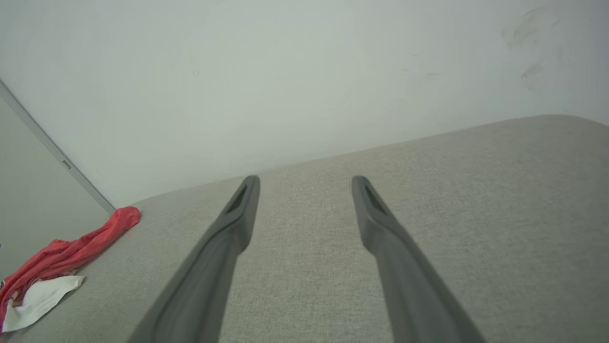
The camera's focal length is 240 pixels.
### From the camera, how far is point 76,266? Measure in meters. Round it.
I'd estimate 0.42m.

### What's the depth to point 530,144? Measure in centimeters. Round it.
It's roughly 32cm from the lens.

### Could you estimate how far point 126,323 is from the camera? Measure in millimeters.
It's 282mm away.

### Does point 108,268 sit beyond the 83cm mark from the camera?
no

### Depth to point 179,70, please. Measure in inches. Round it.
Roughly 24in from the viewpoint.

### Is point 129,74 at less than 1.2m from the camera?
yes

